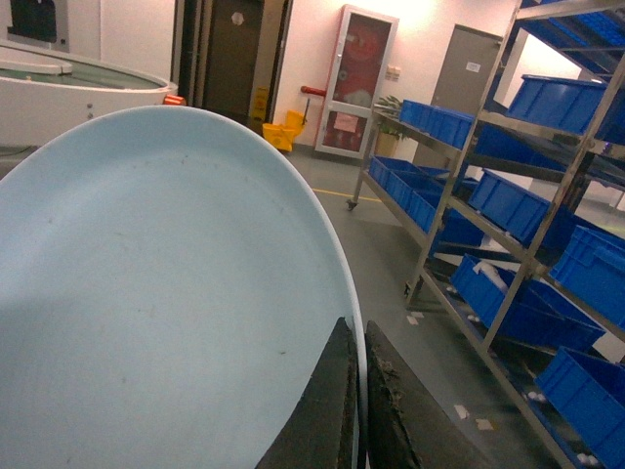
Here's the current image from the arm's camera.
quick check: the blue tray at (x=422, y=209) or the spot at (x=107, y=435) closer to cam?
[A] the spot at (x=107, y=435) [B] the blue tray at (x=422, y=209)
A
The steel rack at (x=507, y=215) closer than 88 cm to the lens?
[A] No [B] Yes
A
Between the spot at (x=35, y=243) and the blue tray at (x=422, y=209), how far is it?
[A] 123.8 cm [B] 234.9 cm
B
